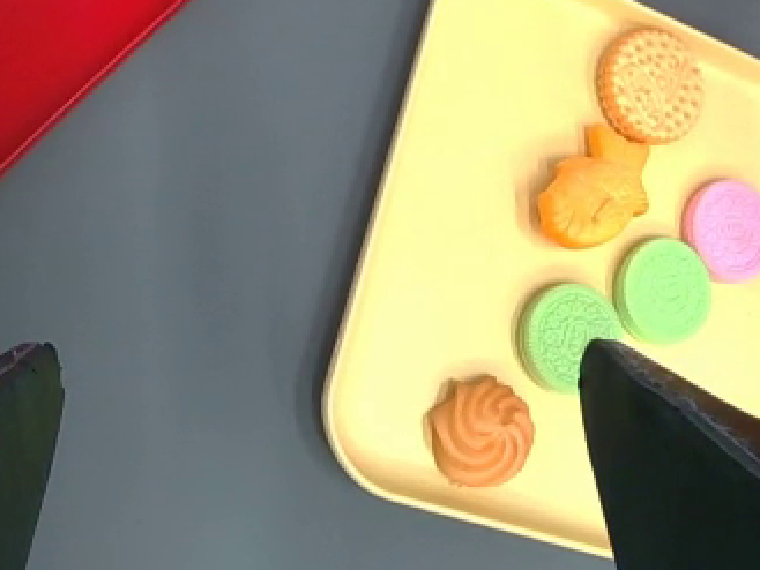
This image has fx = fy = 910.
Q: Viewed from the camera, which direction does the orange swirl at (481, 432) move if it trades places with the round orange cookie at (652, 91): left or right?
A: right
Q: In a horizontally flipped copy of this photo, is the orange swirl at (481, 432) to the right or left of the round orange cookie at (652, 91)?
A: right
